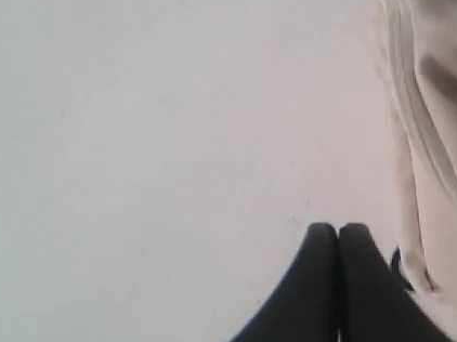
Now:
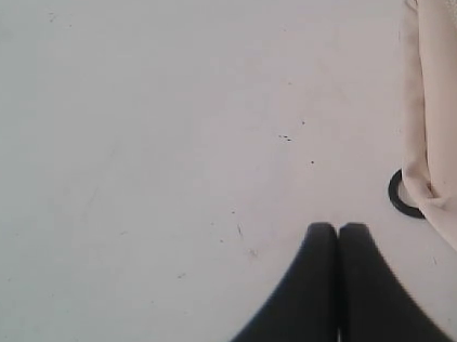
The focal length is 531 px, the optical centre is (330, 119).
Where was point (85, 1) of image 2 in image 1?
[92, 82]
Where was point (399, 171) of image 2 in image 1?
[398, 251]
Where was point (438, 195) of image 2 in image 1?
[435, 286]
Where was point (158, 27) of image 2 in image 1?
[166, 107]
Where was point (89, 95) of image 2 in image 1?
[116, 189]
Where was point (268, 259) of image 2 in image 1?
out of view
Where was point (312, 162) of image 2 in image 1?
hidden
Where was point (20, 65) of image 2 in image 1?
[46, 161]
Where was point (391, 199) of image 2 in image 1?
hidden
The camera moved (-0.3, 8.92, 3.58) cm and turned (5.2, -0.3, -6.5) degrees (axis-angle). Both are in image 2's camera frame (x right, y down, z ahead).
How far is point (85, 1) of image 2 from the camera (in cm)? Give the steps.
Same point in image 1: (92, 82)
Lens distortion: small
Corrected for the turn = (92, 82) rotated by (-5.2, 0.3, 6.5) degrees = (99, 104)
Parallax in y = 104 - 1 = 103 px
Pixels from centre = 104 - 119 = -15 px
Depth = (focal length * move down - pixels from centre * move ahead) / parallax = (531 * 8.92 - (-15) * 3.58) / 103 = (4736.52 - (-53.7)) / 103 = 4790.22 / 103 = 46.5 cm
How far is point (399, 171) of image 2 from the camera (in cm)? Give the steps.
Same point in image 1: (398, 251)
Lens distortion: small
Corrected for the turn = (398, 251) rotated by (-5.2, 0.3, 6.5) degrees = (384, 311)
Parallax in y = 311 - 171 = 140 px
Pixels from centre = 311 - 119 = 192 px
Depth = (focal length * move down - pixels from centre * move ahead) / parallax = (531 * 8.92 - 192 * 3.58) / 140 = (4736.52 - 687.36) / 140 = 4049.16 / 140 = 28.9 cm
